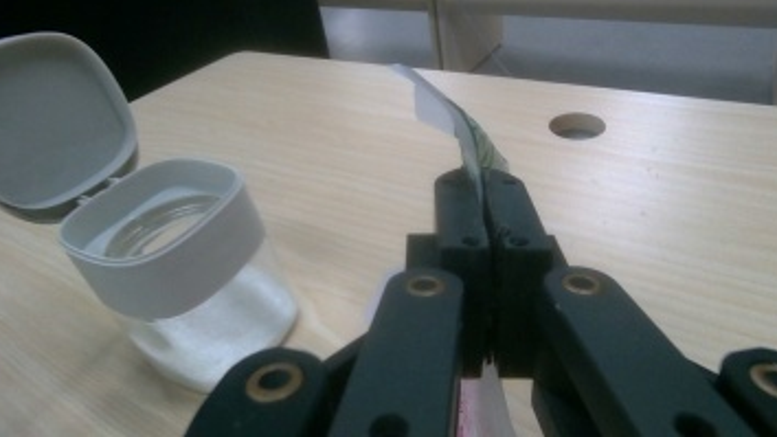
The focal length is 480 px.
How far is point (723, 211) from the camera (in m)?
0.323
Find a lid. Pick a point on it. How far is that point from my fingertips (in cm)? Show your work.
Where the fingertips would meet: at (466, 201), depth: about 11.2 cm
Lid: at (51, 130), depth: about 23.1 cm
Forward = object depth - fingertip depth = 23.1 - 11.2 = 11.9 cm
Right of the fingertips: about -19.3 cm
Down from the fingertips: about -2.7 cm
Total distance = sqrt(forward^2 + right^2 + down^2) = sqrt(11.9^2 + (-19.3)^2 + (-2.7)^2) = 22.8 cm
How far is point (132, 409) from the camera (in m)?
0.255
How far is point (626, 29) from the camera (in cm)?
235.5
